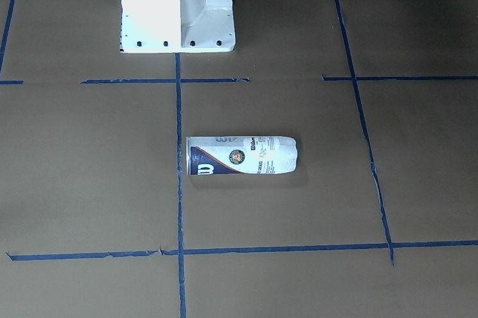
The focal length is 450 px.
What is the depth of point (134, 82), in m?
0.983
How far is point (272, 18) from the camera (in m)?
1.083
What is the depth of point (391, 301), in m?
0.814
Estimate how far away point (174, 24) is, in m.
1.025
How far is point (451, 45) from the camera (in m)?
1.072
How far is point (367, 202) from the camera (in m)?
0.891
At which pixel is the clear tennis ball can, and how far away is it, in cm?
(205, 155), 84.3 cm
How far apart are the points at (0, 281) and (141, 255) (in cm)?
25.2
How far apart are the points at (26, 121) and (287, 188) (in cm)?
55.9
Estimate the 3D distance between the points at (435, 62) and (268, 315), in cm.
73.4
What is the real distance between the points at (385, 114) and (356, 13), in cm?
30.0
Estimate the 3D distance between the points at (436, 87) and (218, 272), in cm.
66.5
